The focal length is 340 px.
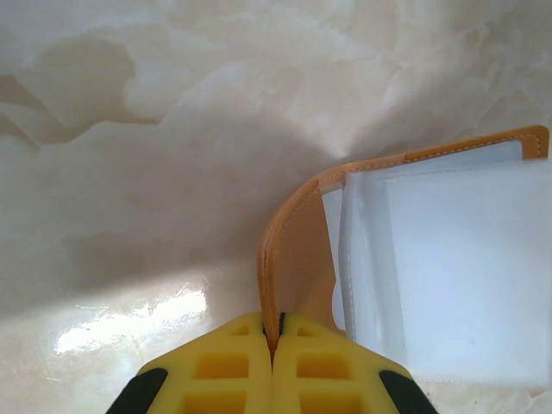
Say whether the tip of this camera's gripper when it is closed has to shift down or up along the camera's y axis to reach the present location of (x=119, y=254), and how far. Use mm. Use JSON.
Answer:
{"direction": "up", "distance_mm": 19}

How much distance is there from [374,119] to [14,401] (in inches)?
6.33

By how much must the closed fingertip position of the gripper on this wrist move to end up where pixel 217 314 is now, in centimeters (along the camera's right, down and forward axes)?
(-2.1, 0.5, 3.5)

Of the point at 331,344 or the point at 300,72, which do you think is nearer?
the point at 331,344

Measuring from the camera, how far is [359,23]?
0.405 ft

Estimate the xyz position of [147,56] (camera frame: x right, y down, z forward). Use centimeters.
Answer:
(-3.7, -4.7, 10.2)

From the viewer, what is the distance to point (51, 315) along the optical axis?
0.108 m

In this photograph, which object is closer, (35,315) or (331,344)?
(331,344)

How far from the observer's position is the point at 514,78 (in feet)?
0.509

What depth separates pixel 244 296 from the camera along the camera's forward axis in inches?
5.14

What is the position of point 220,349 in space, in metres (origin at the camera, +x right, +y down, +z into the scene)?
(-0.010, 0.029, 0.071)

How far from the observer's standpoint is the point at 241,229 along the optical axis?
0.124 metres

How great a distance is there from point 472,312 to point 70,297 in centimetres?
13.5

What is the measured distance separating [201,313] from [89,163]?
0.065m

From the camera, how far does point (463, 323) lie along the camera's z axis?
0.118 meters

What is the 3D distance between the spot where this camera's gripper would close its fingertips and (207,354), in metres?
0.028

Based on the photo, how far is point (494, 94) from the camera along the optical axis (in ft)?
0.502

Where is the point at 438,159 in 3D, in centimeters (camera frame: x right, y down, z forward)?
(6.6, -2.0, 13.3)

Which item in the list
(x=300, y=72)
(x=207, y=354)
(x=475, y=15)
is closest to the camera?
(x=207, y=354)

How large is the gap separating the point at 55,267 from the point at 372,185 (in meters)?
0.112

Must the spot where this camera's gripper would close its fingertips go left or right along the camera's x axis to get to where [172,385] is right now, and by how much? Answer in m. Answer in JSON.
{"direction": "left", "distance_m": 0.018}

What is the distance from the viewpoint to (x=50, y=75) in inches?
3.73

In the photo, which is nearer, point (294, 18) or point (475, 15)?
point (294, 18)

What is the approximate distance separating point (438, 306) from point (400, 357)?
0.074 ft

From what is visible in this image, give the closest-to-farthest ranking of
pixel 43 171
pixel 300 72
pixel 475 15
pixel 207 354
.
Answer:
pixel 207 354 → pixel 43 171 → pixel 300 72 → pixel 475 15

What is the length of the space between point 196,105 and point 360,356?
87 mm

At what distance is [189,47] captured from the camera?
106 mm
